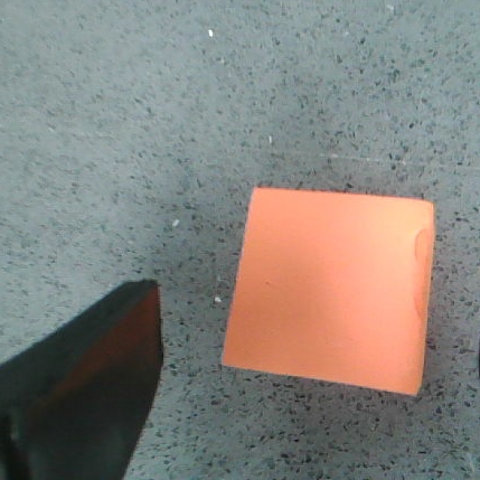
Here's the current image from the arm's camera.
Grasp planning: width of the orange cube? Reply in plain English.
My estimate is 6.2 centimetres.
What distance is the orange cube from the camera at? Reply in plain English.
Its depth is about 17.3 centimetres.
